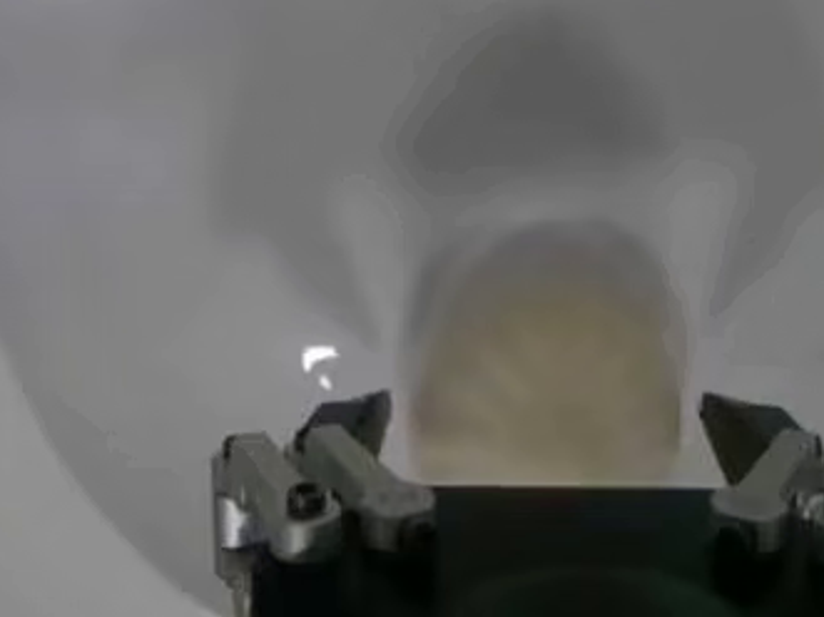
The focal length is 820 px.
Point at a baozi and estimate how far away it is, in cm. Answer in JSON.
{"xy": [546, 366], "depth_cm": 25.5}
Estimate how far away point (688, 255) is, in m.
0.26
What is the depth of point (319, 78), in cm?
24.4
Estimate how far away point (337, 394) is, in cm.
25.2
